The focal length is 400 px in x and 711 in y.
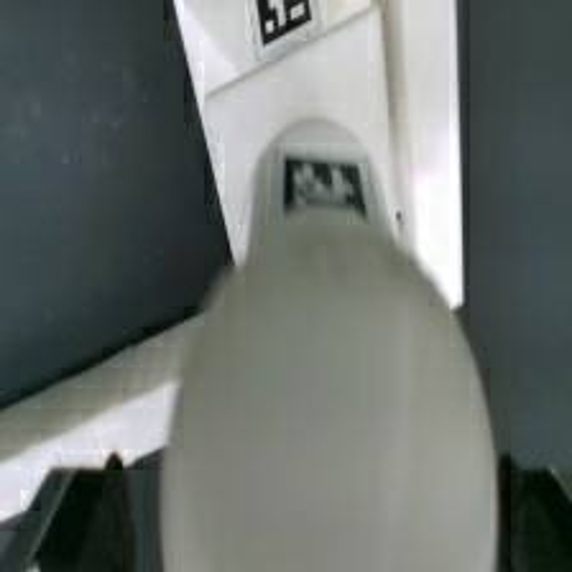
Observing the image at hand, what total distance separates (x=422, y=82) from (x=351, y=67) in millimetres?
29

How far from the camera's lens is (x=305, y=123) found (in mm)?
175

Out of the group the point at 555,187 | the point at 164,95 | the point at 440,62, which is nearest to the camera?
the point at 440,62

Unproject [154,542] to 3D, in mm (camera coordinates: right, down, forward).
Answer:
(-83, 90, 249)

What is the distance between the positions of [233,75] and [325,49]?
0.127ft

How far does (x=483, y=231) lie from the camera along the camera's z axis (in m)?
0.221

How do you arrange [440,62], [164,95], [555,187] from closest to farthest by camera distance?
[440,62], [164,95], [555,187]

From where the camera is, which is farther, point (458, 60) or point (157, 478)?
point (157, 478)

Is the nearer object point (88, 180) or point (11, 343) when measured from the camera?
point (88, 180)

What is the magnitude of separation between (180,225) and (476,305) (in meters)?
0.168

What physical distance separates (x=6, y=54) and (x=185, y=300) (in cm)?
10.1

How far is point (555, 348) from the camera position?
247mm

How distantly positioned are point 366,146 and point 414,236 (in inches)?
1.30

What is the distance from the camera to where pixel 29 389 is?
22.7 cm

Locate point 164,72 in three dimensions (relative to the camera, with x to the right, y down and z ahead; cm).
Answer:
(-5.7, -5.4, 18.5)

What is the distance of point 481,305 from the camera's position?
0.234 metres

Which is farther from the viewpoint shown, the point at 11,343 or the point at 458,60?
the point at 11,343

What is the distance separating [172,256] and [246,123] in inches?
2.53

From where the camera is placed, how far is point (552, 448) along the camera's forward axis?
0.271 metres

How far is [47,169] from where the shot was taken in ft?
0.637

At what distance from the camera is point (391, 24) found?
0.169 meters

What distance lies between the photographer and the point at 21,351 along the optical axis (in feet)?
0.723

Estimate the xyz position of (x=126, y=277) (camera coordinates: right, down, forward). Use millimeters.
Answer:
(-86, -1, 213)
